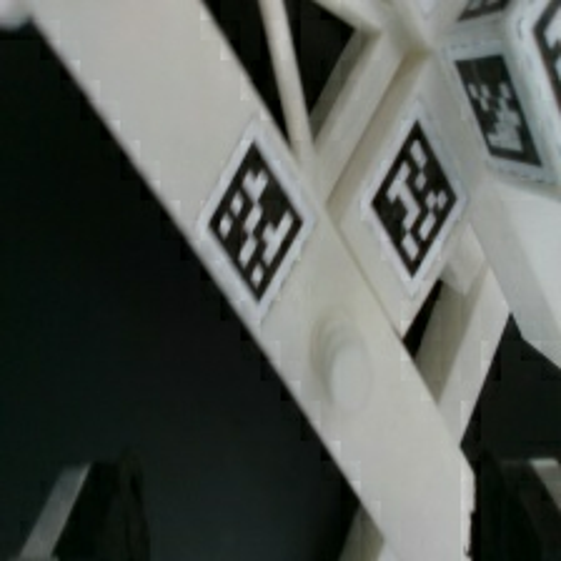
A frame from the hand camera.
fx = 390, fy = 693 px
[request] How far into the scene is the point at x=259, y=296, counting from the camera? Roughly is fine. Don't use digits.
[reply] eleven centimetres
[request] How far away does the point at x=419, y=126 sit from the point where this was shot? Roughly is fine. Don't use digits.
[reply] twelve centimetres
[request] The point at x=281, y=149 or the point at x=21, y=309, which one's closer?
[reply] the point at x=281, y=149
[request] In this picture, how far from the camera is the point at x=284, y=391? Roughly is fine. Don't use digits.
[reply] twenty-three centimetres
[request] Check which of the point at x=296, y=113 and the point at x=284, y=524 is farther from the camera.
[reply] the point at x=284, y=524
[request] From the point at x=284, y=391, how far is the point at x=21, y=309? Roughly is fine. Don't use digits.
[reply] fourteen centimetres
